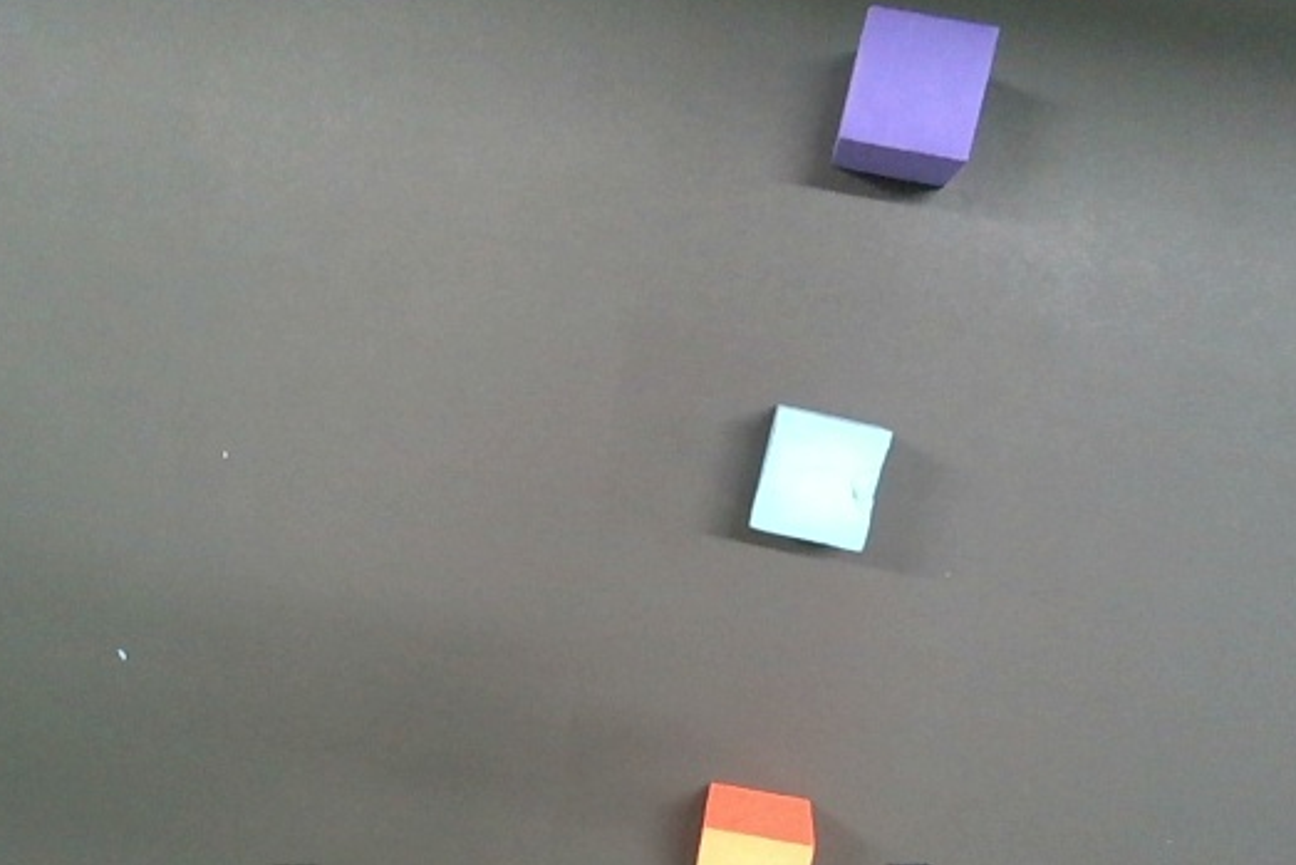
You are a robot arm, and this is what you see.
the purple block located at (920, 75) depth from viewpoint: 0.441 m
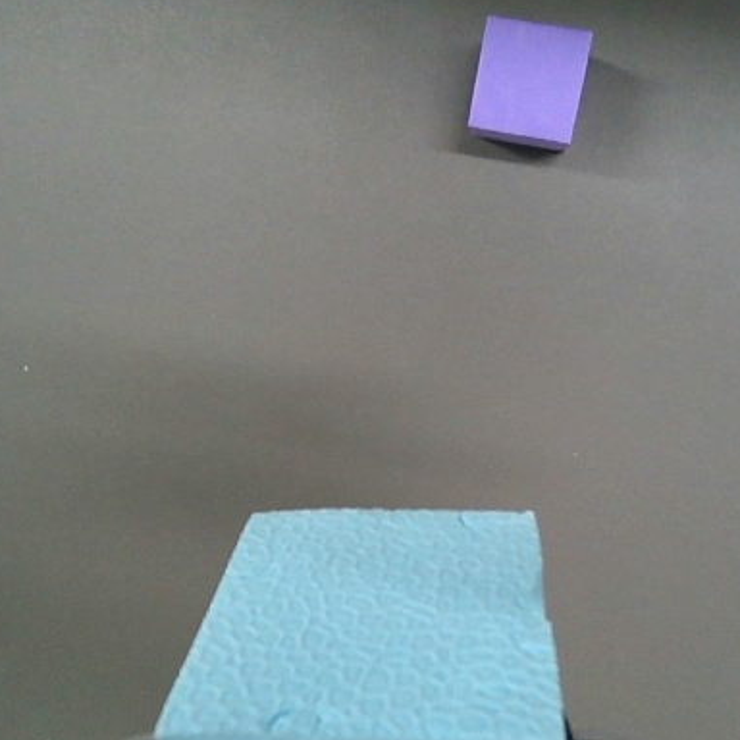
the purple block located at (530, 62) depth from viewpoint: 0.420 m
